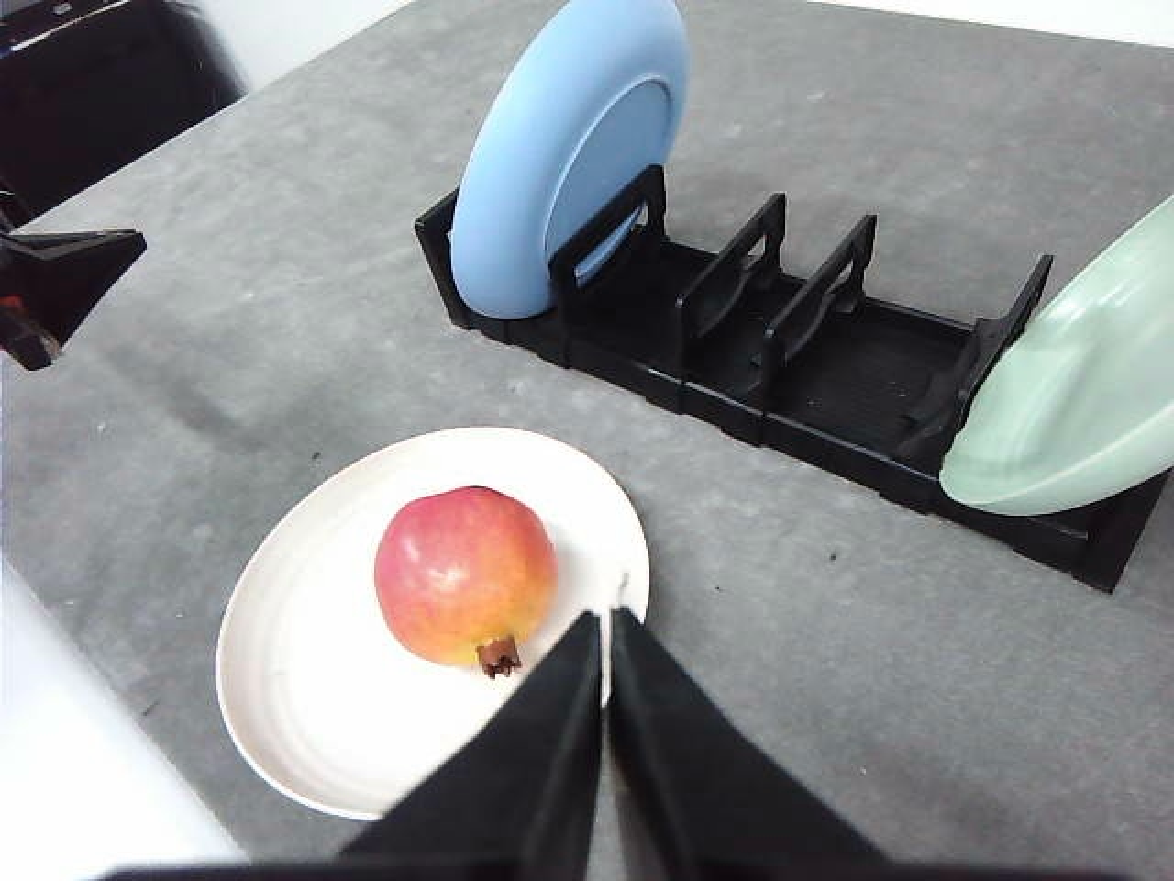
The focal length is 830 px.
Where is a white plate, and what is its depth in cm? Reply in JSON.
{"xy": [340, 716], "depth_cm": 37.1}
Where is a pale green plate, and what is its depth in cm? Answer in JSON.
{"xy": [1070, 423], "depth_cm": 37.8}
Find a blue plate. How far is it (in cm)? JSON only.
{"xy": [584, 114], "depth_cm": 39.8}
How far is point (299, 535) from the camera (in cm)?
43.0
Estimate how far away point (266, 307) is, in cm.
60.4
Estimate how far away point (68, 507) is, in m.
0.497
